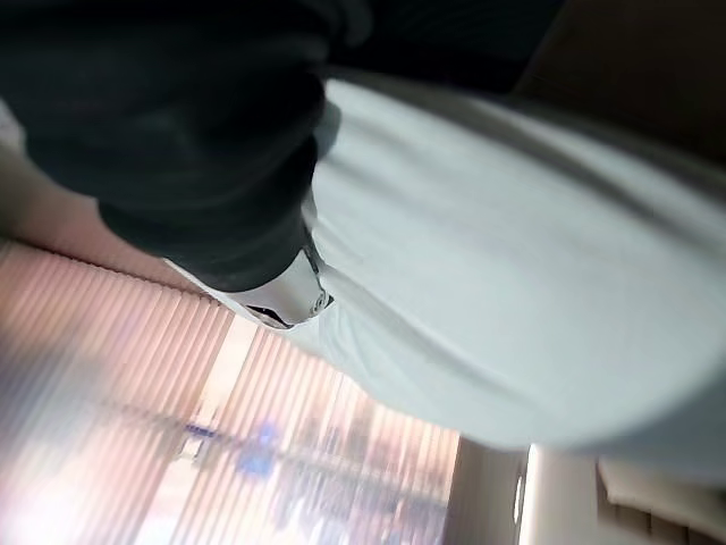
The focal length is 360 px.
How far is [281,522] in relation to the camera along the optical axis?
1.463 m

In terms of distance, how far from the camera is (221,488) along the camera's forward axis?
1498 millimetres

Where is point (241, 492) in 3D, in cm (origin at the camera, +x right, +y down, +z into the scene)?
(-43.6, 84.5, 149.6)

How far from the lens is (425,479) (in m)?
1.550

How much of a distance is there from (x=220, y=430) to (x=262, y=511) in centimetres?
37.4

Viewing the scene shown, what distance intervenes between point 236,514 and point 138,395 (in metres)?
0.684

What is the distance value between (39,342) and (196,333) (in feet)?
2.397

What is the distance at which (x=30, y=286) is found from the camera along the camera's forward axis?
1.825 meters

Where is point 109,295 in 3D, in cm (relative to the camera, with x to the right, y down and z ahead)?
(-120.9, 3.2, 183.6)

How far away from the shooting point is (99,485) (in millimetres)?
1479

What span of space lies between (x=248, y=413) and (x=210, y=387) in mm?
223

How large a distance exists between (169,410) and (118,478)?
1.029ft

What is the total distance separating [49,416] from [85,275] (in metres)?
0.702

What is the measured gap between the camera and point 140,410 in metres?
1.613

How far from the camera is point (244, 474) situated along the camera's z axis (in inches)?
59.93

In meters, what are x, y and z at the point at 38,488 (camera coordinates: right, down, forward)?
(-1.267, 0.820, 1.458)

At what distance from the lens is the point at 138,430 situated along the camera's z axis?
5.170ft

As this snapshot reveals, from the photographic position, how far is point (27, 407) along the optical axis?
1.585m
